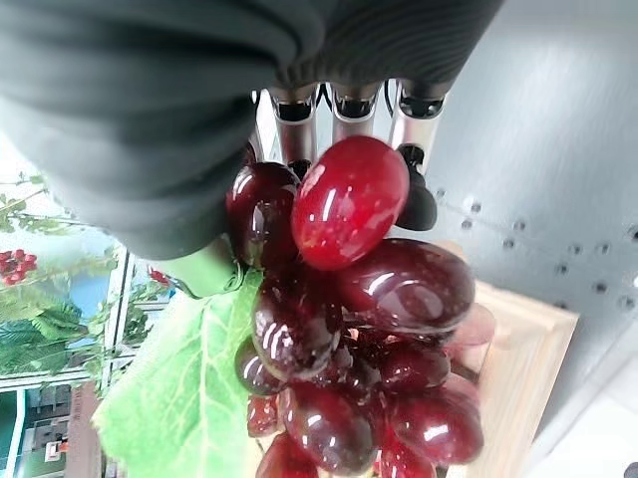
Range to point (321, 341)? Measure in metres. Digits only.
0.084
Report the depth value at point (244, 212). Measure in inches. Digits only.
3.7
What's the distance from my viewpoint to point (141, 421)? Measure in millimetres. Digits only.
114
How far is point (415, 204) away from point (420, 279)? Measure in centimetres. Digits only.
3.6
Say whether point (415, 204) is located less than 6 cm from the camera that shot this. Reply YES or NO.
NO
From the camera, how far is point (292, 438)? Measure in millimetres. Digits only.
100
